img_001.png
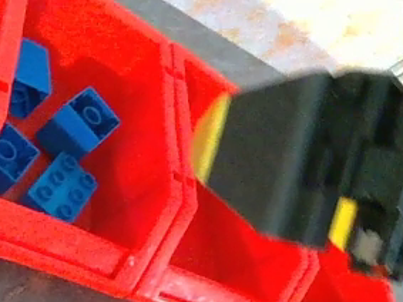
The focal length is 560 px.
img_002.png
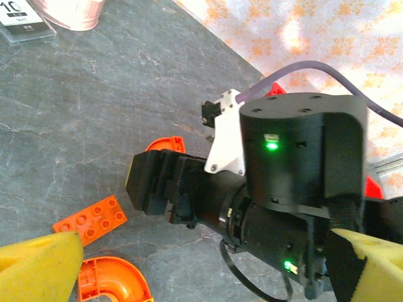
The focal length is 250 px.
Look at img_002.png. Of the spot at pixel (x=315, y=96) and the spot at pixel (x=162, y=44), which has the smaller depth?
spot at pixel (x=315, y=96)
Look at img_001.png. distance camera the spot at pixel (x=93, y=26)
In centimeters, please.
37.9
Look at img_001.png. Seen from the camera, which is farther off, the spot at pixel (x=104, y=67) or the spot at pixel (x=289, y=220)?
spot at pixel (x=104, y=67)
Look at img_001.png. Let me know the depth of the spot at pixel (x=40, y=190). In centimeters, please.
31.5
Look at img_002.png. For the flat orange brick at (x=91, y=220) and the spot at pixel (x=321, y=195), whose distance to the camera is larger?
flat orange brick at (x=91, y=220)
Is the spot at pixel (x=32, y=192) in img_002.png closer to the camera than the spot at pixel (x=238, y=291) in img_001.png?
Yes
